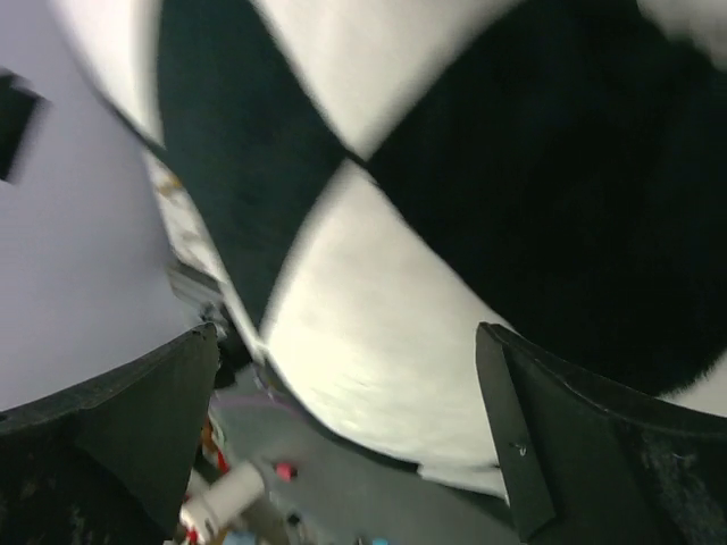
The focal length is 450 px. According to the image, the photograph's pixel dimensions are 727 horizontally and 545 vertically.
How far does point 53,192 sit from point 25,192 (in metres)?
0.036

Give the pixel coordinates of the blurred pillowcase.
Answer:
(477, 170)

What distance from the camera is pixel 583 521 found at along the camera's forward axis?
7.9 cm

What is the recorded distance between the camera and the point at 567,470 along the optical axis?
0.278 feet

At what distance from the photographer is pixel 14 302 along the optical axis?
68.9 centimetres

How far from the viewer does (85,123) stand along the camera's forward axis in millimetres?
694

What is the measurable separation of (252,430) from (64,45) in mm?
740

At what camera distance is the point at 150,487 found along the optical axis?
0.100m

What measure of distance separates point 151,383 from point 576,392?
0.091 m

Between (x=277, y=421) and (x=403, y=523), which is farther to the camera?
(x=277, y=421)

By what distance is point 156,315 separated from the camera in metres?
0.877

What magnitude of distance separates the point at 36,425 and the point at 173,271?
845 mm

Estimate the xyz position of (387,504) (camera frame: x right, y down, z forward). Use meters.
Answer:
(0.030, 0.333, 0.644)

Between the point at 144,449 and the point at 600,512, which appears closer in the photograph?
the point at 600,512

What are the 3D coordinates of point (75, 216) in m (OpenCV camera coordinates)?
(-0.477, -0.097, 0.720)

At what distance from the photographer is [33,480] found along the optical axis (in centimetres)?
6.6

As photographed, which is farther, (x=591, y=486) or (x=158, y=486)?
(x=158, y=486)

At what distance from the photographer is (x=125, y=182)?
0.763 meters
